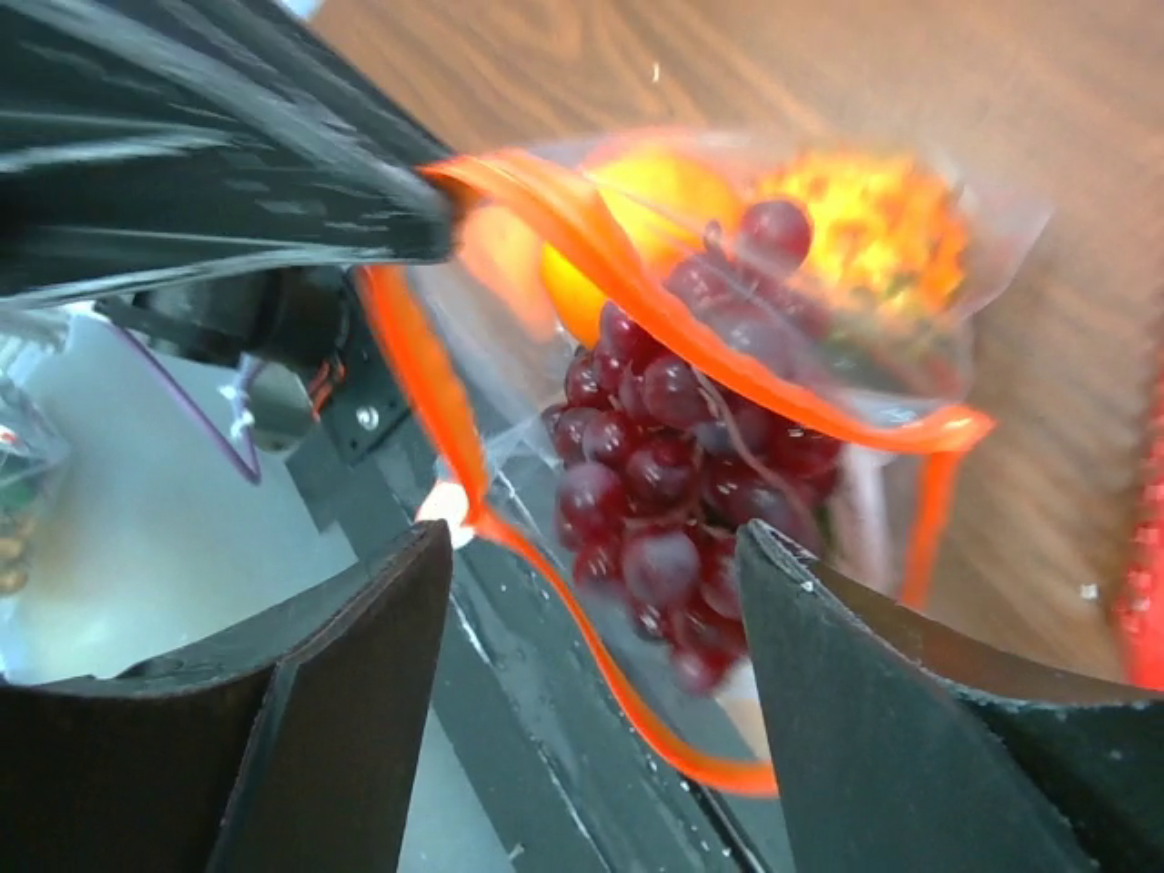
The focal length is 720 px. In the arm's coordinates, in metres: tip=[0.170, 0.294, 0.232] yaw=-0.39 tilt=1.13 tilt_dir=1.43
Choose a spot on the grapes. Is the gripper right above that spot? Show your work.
Grapes: pixel (662, 481)
Spot straight below the gripper: (803, 565)
Error right in the image ≈ -0.001 m
Error up in the image ≈ 0.017 m
Image right, in the arm's axes = (cos(yaw), sin(yaw)) = (cos(-0.39), sin(-0.39)) = (0.925, -0.380)
Image up, in the arm's axes = (-sin(yaw), cos(yaw)) = (0.380, 0.925)
Move = error right × image right + error up × image up = -0.001 × (0.925, -0.380) + 0.017 × (0.380, 0.925) = (0.006, 0.016) m
Goal = tip + move = (0.170, 0.294) + (0.006, 0.016) = (0.176, 0.310) m
Length of the move = √(0.006² + 0.016²) = 0.017 m
Lined up (within 0.02 m)? 0.017 < 0.02, so yes
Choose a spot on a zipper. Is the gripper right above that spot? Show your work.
Zipper: pixel (544, 210)
Spot straight below the gripper: (803, 565)
Error right in the image ≈ 0.012 m (as if seen from straight overhead; perspective puts the point's pixel left of the landing spot)
Error up in the image ≈ 0.049 m
Image right, in the arm's axes = (cos(yaw), sin(yaw)) = (cos(-0.39), sin(-0.39)) = (0.925, -0.380)
Image up, in the arm's axes = (-sin(yaw), cos(yaw)) = (0.380, 0.925)
Move = error right × image right + error up × image up = 0.012 × (0.925, -0.380) + 0.049 × (0.380, 0.925) = (0.030, 0.041) m
Goal = tip + move = (0.170, 0.294) + (0.030, 0.041) = (0.200, 0.335) m
Length of the move = √(0.030² + 0.041²) = 0.051 m
Lined up (within 0.02 m)? 0.051 ≥ 0.02, so no
